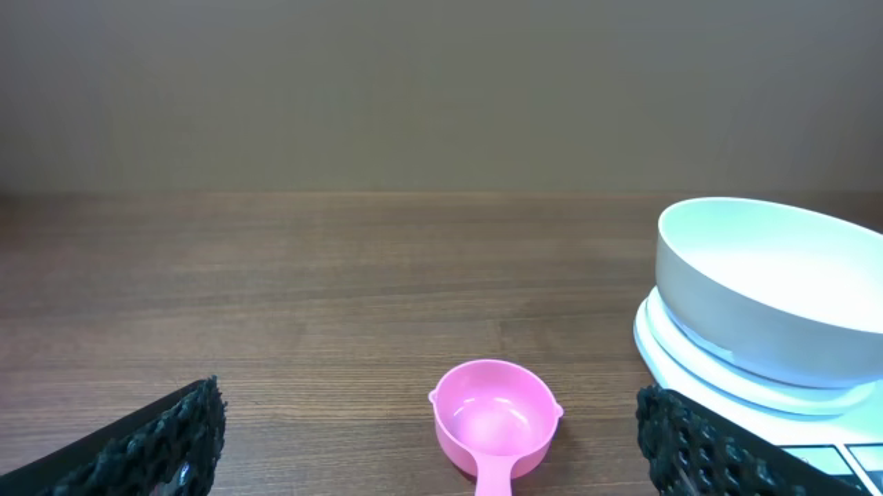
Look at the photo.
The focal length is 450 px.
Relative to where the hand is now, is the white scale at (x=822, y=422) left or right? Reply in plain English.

Relative to the end effector, the white scale at (x=822, y=422) falls on the right.

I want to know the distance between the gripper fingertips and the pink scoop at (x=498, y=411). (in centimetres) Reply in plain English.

The separation between the fingertips and the pink scoop at (x=498, y=411) measures 21.0 centimetres.

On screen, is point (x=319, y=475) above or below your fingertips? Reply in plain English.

In the picture, point (x=319, y=475) is below the fingertips.

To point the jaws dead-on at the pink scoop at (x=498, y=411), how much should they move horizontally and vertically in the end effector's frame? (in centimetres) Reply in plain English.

The alignment correction needed for the pink scoop at (x=498, y=411) in the end effector's frame is 3.7 centimetres right and 15.0 centimetres down.

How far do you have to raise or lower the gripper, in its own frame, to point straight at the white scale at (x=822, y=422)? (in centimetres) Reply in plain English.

The TCP, moving up or down in the gripper frame to center on the white scale at (x=822, y=422), needs to go 14.1 centimetres down.

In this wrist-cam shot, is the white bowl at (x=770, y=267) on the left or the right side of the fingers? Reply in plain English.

Measured against the claw, the white bowl at (x=770, y=267) lies right.

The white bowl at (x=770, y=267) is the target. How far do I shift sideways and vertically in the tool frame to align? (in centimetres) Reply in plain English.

The alignment correction needed for the white bowl at (x=770, y=267) in the end effector's frame is 26.8 centimetres right and 10.1 centimetres down.

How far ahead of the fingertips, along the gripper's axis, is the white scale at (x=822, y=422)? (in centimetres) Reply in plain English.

Measured along the approach axis, the fingertips are short of the white scale at (x=822, y=422) by 12.5 centimetres.

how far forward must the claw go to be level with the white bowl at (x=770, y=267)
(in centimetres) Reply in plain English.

The axial distance from the jaws to the white bowl at (x=770, y=267) is 24.8 centimetres.

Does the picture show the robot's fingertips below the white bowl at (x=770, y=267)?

Yes.

